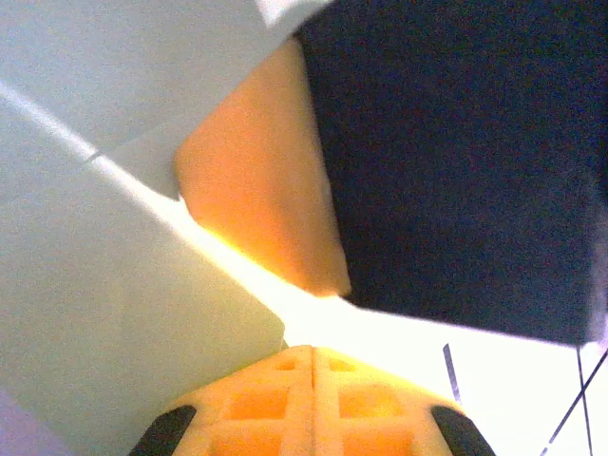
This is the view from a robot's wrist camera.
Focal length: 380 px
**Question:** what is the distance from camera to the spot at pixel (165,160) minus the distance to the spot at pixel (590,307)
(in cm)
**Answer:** 2.8

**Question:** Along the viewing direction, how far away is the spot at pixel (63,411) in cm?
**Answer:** 6.6

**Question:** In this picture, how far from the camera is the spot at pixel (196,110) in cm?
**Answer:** 7.7

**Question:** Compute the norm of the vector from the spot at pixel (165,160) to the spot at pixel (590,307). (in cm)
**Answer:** 7.2

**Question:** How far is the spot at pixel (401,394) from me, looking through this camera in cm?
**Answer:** 6.8

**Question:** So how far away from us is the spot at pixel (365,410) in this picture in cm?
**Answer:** 7.3

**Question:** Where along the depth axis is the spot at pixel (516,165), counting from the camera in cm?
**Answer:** 4.1

